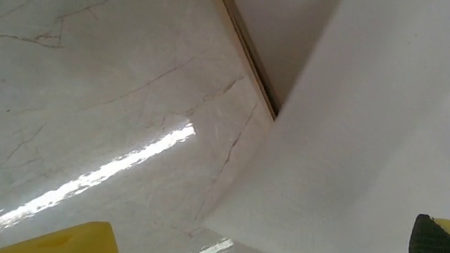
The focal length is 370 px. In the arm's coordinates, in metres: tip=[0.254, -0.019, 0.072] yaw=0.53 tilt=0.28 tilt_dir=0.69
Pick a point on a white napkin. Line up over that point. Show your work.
White napkin: pixel (412, 110)
Where the gripper would land: (265, 239)
Offset right in the image: about 0.050 m
Offset up in the image: about 0.024 m
Image right, in the arm's axes = (cos(yaw), sin(yaw)) = (cos(0.53), sin(0.53)) = (0.863, 0.506)
Image up, in the arm's axes = (-sin(yaw), cos(yaw)) = (-0.506, 0.863)
Move = offset right * image right + offset up * image up = 0.050 * (0.863, 0.506) + 0.024 * (-0.506, 0.863) = (0.031, 0.046) m
Goal = tip + move = (0.254, -0.019) + (0.031, 0.046) = (0.285, 0.027) m
Length of the move = sqrt(0.031^2 + 0.046^2) = 0.055 m
Lined up before the move (within 0.02 m)? 0.055 >= 0.02, so no
